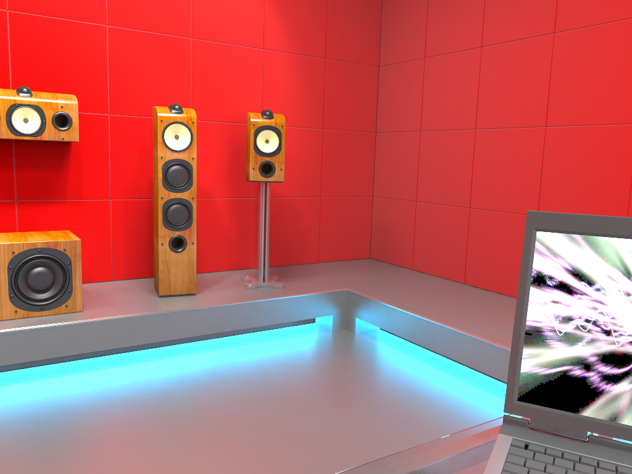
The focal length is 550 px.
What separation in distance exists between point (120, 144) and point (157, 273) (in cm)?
84

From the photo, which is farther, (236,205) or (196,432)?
(236,205)

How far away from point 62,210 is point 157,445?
1.74m

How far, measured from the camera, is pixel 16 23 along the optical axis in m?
2.90

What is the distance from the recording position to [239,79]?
3.61m

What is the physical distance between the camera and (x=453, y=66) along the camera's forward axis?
3.58 metres

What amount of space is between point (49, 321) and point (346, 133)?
8.11 feet

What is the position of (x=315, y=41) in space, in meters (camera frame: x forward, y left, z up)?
(3.88, 0.00, 1.39)

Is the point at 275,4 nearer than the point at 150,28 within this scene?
No

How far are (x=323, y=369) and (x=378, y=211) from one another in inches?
73.4

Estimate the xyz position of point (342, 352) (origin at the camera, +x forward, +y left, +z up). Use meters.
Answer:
(2.97, -0.14, -0.62)

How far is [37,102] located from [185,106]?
35.2 inches

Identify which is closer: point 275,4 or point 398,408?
point 398,408

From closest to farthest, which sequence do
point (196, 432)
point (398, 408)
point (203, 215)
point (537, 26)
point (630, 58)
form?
point (196, 432)
point (398, 408)
point (630, 58)
point (537, 26)
point (203, 215)

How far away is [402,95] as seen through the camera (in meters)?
4.01

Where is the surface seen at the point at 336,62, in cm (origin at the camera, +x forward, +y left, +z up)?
(400, -15, 128)

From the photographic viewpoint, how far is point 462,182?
357cm

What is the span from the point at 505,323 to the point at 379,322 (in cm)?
69

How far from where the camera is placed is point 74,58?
3.07 metres

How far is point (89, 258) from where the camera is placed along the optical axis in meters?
3.26

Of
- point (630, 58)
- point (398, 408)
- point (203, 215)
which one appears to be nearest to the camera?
point (398, 408)

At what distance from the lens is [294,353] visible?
2.93 metres

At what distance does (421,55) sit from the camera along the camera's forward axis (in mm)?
3826
